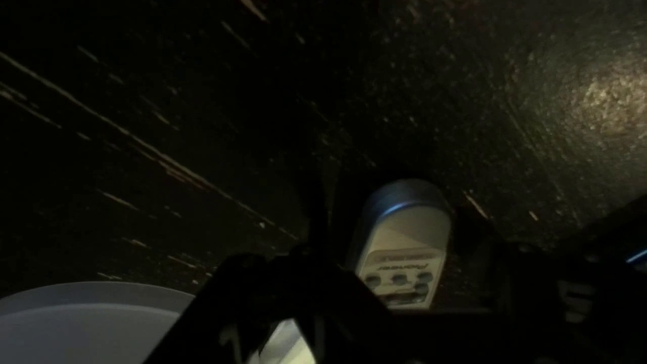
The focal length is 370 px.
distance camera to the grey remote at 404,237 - 148 millimeters.
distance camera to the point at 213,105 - 127 millimeters.
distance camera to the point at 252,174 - 148 millimeters.
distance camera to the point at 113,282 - 175 millimeters.
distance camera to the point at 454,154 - 157 millimeters.
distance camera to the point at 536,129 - 155 millimeters.
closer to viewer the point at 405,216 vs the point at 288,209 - The point at 405,216.
